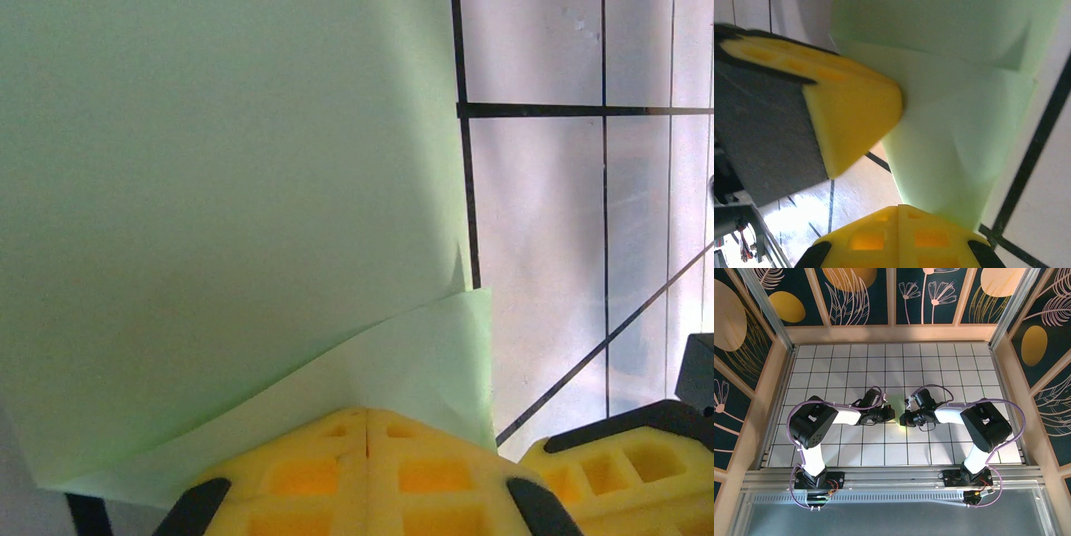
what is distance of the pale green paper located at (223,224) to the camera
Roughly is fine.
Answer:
~73 millimetres
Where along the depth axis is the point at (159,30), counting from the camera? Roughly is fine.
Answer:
~64 millimetres
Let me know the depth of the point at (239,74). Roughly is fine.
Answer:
~73 millimetres
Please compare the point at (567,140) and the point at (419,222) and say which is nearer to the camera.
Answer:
The point at (419,222)
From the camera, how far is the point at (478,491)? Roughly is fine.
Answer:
~62 millimetres
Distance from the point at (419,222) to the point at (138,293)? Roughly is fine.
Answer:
~65 millimetres
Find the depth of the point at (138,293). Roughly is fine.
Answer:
~65 millimetres
